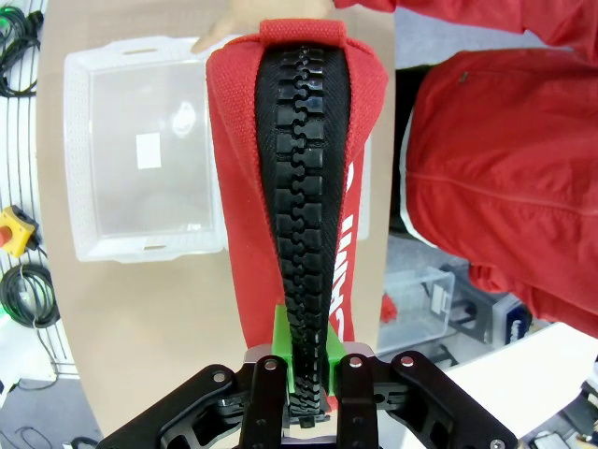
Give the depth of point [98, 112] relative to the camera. I'd say 426 mm.
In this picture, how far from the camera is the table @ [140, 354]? 532 mm.
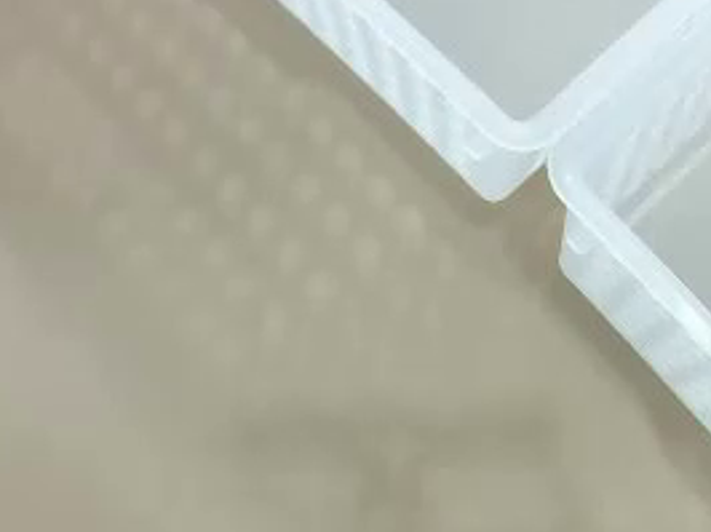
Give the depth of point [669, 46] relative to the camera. I'd say 189 mm.
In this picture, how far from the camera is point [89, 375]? 250 mm.
